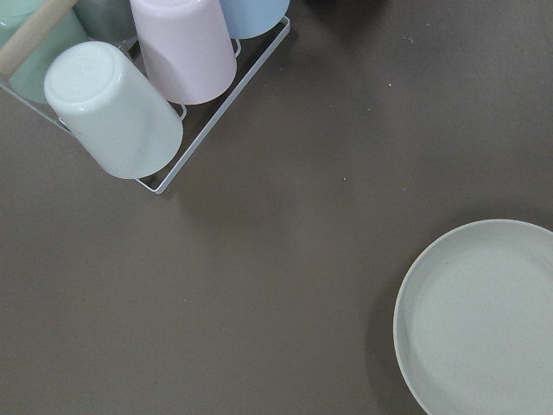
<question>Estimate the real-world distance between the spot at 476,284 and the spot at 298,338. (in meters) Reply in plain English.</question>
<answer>About 0.176 meters, straight-line.</answer>
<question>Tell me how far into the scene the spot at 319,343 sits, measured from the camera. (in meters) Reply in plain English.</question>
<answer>Close to 0.380 meters.</answer>
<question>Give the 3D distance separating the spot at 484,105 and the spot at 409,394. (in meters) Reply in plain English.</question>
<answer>Around 0.294 meters, point to point.</answer>
